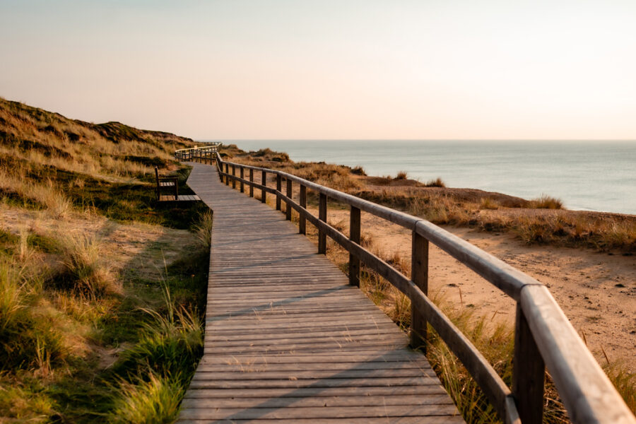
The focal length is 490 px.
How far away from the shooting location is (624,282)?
319 inches

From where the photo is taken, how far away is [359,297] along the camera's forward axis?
506cm

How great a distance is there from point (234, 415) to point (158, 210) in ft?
35.6

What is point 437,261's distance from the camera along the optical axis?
394 inches

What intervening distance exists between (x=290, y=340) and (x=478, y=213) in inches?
439

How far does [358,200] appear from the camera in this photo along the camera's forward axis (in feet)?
17.4

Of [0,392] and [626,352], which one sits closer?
[0,392]

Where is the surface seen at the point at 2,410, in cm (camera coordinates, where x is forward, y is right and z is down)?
(304, -196, 123)

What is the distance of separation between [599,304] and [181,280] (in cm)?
603

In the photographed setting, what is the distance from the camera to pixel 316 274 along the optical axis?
5938 millimetres

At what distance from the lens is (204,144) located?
6825 centimetres

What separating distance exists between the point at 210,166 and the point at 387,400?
98.0 feet

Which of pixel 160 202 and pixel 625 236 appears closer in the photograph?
pixel 625 236

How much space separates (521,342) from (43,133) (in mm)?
27267

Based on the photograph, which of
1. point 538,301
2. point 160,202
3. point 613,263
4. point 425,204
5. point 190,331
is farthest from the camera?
point 425,204

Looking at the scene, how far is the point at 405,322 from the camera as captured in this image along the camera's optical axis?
4773 millimetres

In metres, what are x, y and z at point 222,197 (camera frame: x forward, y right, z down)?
(15.01, -2.94, -0.44)

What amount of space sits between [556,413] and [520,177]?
62475mm

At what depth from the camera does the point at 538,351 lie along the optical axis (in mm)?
2043

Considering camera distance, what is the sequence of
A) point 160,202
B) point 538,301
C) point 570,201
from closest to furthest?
point 538,301 → point 160,202 → point 570,201

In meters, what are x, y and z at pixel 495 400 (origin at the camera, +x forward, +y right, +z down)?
(2.37, 0.86, 0.91)

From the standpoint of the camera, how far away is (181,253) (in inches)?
339
